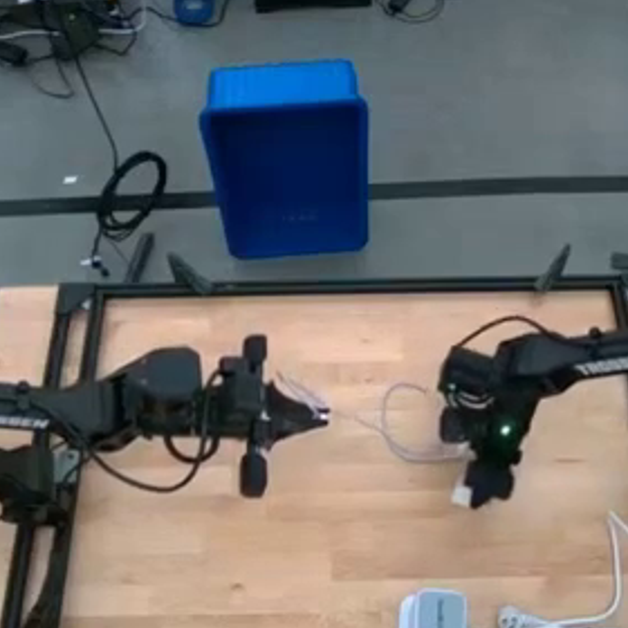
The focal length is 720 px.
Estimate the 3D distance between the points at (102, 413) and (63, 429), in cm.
4.3
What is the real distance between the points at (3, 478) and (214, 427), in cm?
28.3
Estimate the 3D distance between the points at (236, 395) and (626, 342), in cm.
42.0
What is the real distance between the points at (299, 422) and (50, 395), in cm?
27.4
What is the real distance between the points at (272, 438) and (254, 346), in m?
0.114
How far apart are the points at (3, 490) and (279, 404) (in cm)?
36.9
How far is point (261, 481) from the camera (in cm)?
78.8
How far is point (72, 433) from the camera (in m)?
0.774
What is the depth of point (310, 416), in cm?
85.1
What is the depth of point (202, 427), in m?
0.811
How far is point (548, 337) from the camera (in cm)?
84.3
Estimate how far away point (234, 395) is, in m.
0.772
